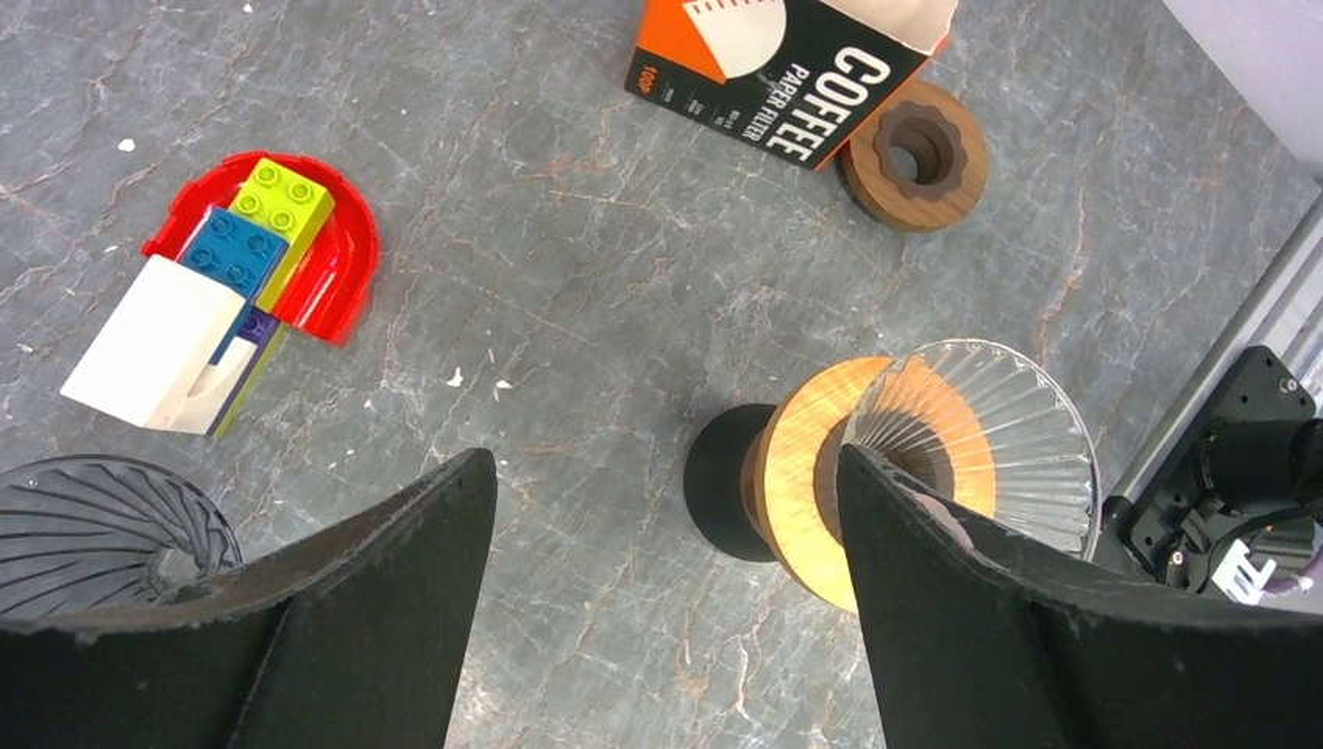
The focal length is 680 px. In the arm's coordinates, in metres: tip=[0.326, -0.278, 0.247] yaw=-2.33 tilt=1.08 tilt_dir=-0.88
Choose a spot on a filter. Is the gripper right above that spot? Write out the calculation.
Filter: at (961, 414)
Spot straight below the gripper: (574, 484)
Gap right in the picture ≈ 0.130 m
Gap up in the picture ≈ 0.023 m
Picture right, in the arm's axes = (cos(yaw), sin(yaw)) = (cos(-2.33), sin(-2.33)) = (-0.688, -0.725)
Picture up, in the arm's axes = (-sin(yaw), cos(yaw)) = (0.725, -0.688)
Move = gap right × picture right + gap up × picture up = 0.130 × (-0.688, -0.725) + 0.023 × (0.725, -0.688) = (-0.073, -0.110) m
New position = tip + move = (0.326, -0.278) + (-0.073, -0.110) = (0.253, -0.388) m
Length of the move = √((-0.073)² + (-0.110)²) = 0.132 m
Lined up (within 0.02 m)? 0.132 ≥ 0.02, so no
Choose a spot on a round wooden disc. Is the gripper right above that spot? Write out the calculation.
Round wooden disc: at (911, 211)
Spot straight below the gripper: (574, 484)
Gap right in the picture ≈ 0.202 m
Gap up in the picture ≈ 0.169 m
Picture right, in the arm's axes = (cos(yaw), sin(yaw)) = (cos(-2.33), sin(-2.33)) = (-0.688, -0.725)
Picture up, in the arm's axes = (-sin(yaw), cos(yaw)) = (0.725, -0.688)
Move = gap right × picture right + gap up × picture up = 0.202 × (-0.688, -0.725) + 0.169 × (0.725, -0.688) = (-0.016, -0.263) m
New position = tip + move = (0.326, -0.278) + (-0.016, -0.263) = (0.310, -0.541) m
Length of the move = √((-0.016)² + (-0.263)²) = 0.263 m
Lined up (within 0.02 m)? 0.263 ≥ 0.02, so no
